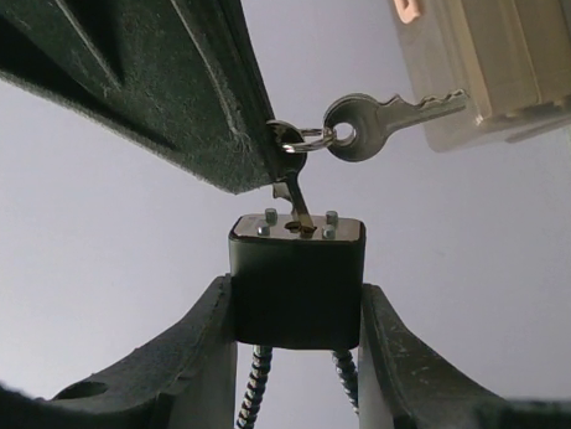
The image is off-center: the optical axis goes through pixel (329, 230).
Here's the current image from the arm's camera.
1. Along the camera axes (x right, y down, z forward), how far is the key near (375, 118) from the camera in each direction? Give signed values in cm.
[1.1, -2.6, 12.5]
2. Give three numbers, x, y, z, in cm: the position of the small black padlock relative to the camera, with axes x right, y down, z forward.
[-0.8, 1.0, 13.0]
